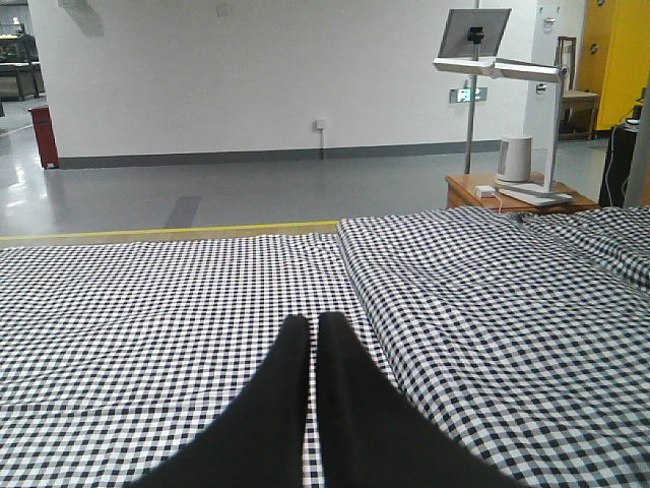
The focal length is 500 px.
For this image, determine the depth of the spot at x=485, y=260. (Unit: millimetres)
1100 millimeters
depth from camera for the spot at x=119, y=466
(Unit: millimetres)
671 millimeters
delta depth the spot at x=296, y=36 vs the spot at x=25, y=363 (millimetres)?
3485 millimeters
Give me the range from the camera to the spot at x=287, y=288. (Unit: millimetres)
1157 millimeters
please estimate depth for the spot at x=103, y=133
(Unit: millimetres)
4525 millimeters
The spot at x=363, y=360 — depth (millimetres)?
94 millimeters
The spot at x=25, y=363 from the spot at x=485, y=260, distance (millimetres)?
924 millimeters
